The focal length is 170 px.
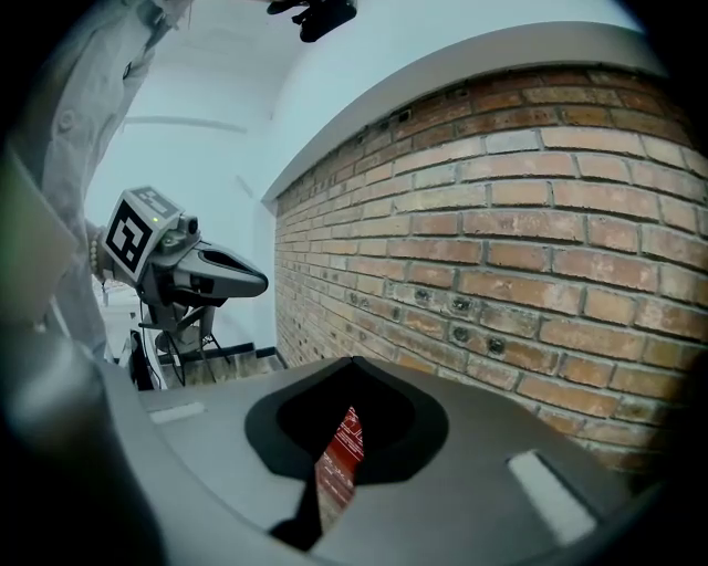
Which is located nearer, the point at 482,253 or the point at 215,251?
the point at 215,251

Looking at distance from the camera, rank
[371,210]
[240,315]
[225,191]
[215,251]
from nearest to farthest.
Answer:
[215,251], [371,210], [225,191], [240,315]

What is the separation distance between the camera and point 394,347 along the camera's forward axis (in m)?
0.45

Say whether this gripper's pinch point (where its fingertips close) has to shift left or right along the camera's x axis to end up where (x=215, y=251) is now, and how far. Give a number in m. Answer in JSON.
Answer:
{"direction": "left", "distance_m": 0.176}

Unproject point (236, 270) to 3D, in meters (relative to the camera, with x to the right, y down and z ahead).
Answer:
(-0.141, -0.010, 0.173)

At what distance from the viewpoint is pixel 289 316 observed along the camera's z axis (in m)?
1.12

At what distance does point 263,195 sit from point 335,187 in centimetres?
81.0

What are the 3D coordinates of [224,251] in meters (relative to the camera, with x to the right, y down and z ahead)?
(-0.180, -0.037, 0.193)

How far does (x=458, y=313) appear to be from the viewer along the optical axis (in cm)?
31.8

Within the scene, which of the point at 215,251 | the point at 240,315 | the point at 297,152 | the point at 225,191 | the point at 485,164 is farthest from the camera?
the point at 240,315

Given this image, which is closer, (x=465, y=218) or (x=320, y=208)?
(x=465, y=218)

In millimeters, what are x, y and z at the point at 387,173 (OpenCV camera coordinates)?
(95, -311, 438)

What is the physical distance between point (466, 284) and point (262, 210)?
4.996ft

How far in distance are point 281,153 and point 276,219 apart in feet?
2.13

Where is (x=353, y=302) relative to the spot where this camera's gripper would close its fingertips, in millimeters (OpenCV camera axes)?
(0, 31, 470)

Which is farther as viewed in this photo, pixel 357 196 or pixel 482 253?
pixel 357 196

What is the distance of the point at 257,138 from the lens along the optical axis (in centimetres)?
111.5

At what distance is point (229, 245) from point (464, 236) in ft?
5.08

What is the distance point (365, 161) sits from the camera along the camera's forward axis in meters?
0.50

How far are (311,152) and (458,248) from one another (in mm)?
675

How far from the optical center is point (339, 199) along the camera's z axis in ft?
2.04

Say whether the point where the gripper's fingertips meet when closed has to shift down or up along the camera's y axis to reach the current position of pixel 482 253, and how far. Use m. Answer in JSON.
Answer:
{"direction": "up", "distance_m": 0.101}

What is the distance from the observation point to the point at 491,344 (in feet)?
0.86

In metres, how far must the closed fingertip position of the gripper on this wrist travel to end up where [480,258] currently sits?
0.32

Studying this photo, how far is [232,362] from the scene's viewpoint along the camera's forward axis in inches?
49.26

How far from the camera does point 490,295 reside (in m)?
0.27

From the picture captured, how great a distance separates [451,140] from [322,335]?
84.7 cm
